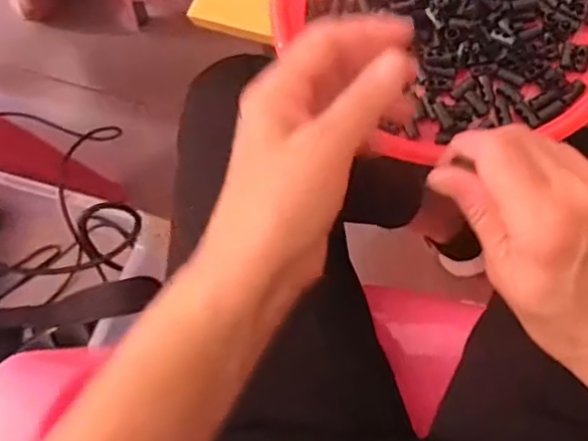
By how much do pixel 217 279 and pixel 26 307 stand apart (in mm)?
467

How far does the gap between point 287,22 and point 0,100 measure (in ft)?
2.625

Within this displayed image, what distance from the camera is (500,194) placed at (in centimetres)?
25.4

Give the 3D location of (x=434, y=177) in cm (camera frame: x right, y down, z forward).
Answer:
(6.5, -2.0, 27.2)

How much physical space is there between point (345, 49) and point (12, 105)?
0.917 meters

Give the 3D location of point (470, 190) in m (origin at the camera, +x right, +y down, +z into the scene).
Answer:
(0.081, -0.013, 0.266)

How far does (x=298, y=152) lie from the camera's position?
26.2cm

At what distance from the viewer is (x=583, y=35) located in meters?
0.363

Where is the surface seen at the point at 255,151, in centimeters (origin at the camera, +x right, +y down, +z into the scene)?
(-1.4, -3.0, 26.6)

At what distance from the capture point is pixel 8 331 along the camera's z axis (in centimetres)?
66.3

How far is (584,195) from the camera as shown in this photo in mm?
245

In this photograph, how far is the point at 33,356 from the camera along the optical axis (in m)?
0.459

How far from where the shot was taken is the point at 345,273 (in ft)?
1.692

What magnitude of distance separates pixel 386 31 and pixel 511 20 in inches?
4.90

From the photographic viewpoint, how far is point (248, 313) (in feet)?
0.900

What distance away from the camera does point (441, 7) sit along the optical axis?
37.2 cm

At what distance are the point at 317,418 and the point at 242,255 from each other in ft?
0.772
